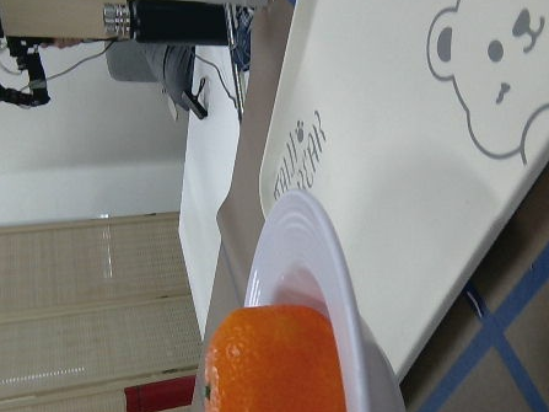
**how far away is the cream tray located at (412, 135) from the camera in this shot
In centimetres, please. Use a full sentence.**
Measured from the camera, the cream tray located at (412, 135) is 31.9cm away.

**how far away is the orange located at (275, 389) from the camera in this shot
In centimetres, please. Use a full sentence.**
Measured from the camera, the orange located at (275, 389) is 18.6cm away.

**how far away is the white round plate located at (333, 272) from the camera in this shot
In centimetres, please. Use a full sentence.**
Measured from the camera, the white round plate located at (333, 272) is 17.0cm away.

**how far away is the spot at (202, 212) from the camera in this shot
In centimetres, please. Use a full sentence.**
Measured from the camera, the spot at (202, 212) is 142.9cm away.

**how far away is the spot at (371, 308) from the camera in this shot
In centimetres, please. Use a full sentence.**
Measured from the camera, the spot at (371, 308) is 37.9cm away.

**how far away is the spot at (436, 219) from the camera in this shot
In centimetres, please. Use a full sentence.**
Measured from the camera, the spot at (436, 219) is 30.1cm away.

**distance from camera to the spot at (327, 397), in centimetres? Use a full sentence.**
The spot at (327, 397) has a depth from the camera of 18.8cm.

